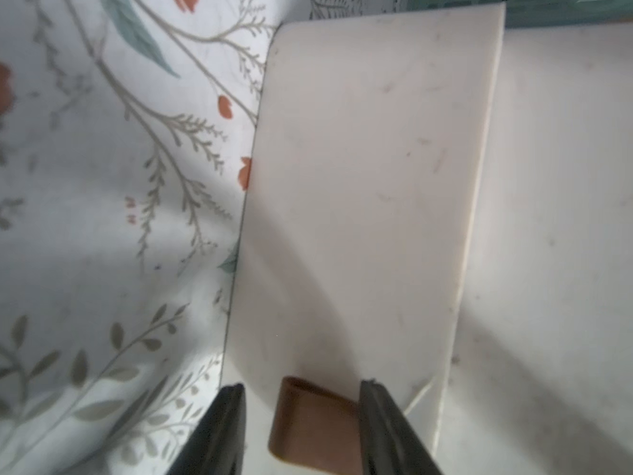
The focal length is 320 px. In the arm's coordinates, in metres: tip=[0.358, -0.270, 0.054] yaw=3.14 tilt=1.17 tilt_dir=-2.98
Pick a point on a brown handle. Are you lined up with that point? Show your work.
Brown handle: at (312, 428)
Going straight down, the gripper lands at: (291, 398)
Gap right in the image ≈ 0.001 m
Gap up in the image ≈ -0.009 m
Image right, in the arm's axes = (cos(yaw), sin(yaw)) = (cos(3.14), sin(3.14)) = (-1.000, 0.002)
Image up, in the arm's axes = (-sin(yaw), cos(yaw)) = (-0.002, -1.000)
Move = gap right × image right + gap up × image up = 0.001 × (-1.000, 0.002) + (-0.009) × (-0.002, -1.000) = (-0.001, 0.009) m
New position = tip + move = (0.358, -0.270) + (-0.001, 0.009) = (0.357, -0.261) m
Distance to move = √((-0.001)² + 0.009²) = 0.009 m
Lined up (within 0.02 m)? 0.009 < 0.02, so yes
